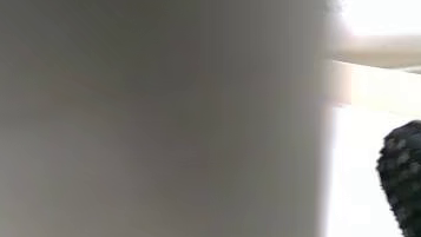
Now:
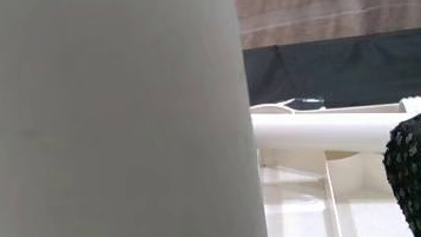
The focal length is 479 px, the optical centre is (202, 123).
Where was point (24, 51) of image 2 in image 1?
out of view
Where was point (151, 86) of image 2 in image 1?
out of view
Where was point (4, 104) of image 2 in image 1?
out of view
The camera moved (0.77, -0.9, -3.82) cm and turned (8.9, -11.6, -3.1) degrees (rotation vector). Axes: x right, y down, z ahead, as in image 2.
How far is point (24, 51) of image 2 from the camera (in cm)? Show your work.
In image 1: out of view, so can't triangulate
Depth ≈ 5.0 cm
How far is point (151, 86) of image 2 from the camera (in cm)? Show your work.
In image 1: out of view, so can't triangulate
Depth ≈ 5.6 cm
